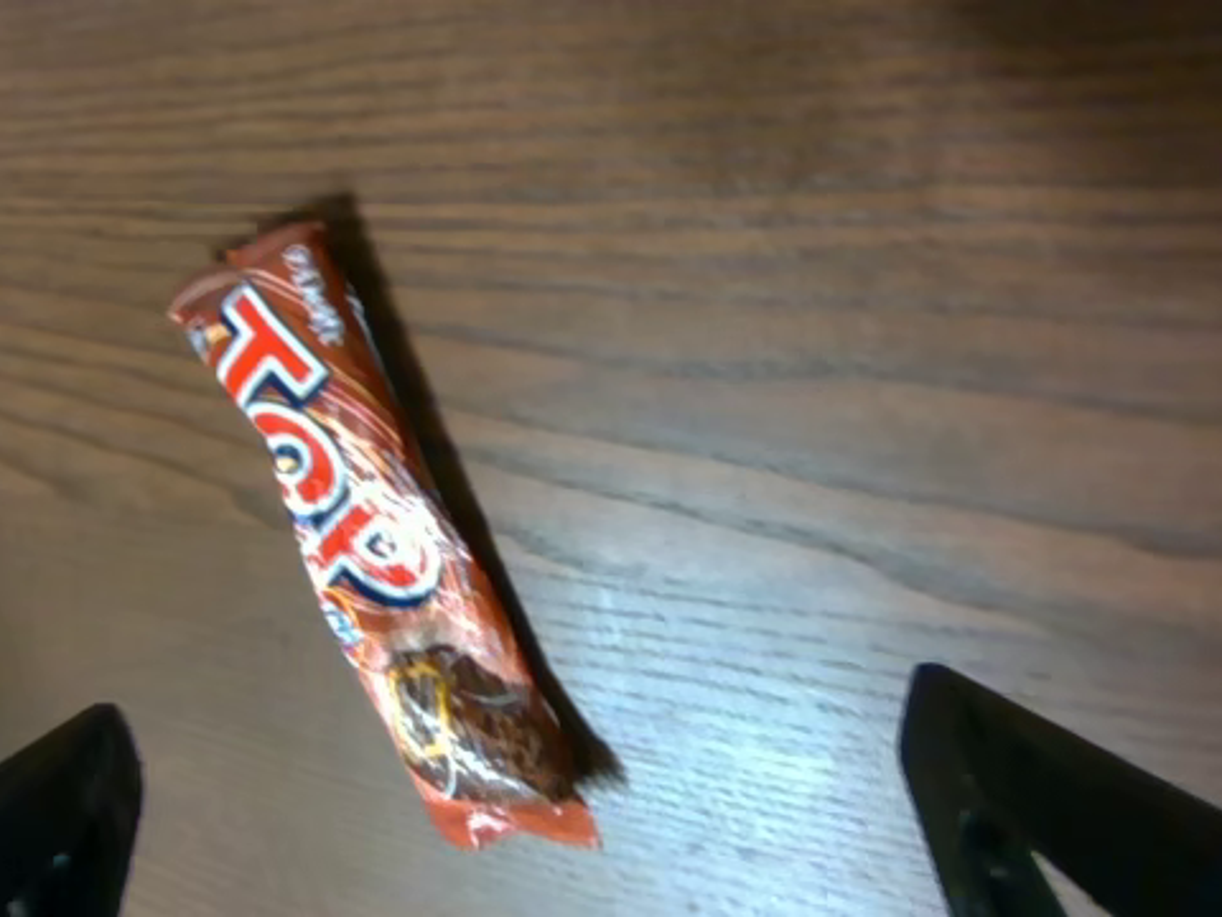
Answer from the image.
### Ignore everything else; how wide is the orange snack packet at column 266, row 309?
40 mm

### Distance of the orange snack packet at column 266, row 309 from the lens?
200 mm

